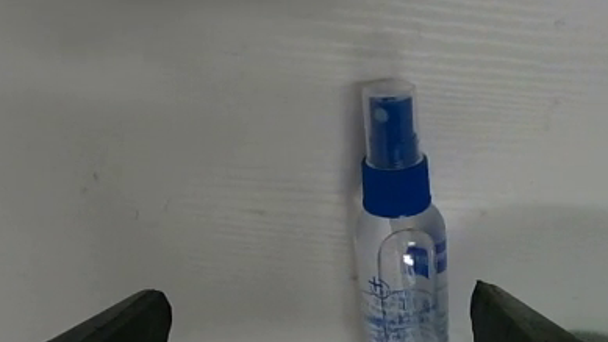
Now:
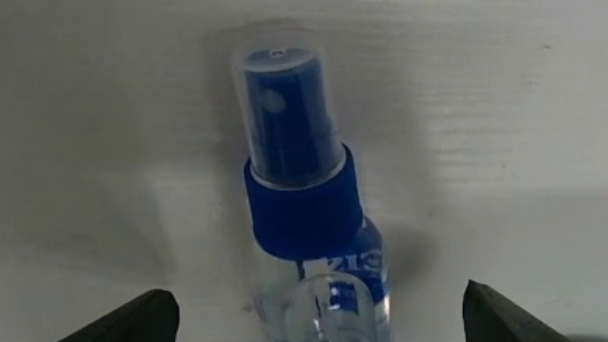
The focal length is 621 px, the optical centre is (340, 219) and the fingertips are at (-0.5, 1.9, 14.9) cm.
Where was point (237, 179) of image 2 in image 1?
[358, 171]
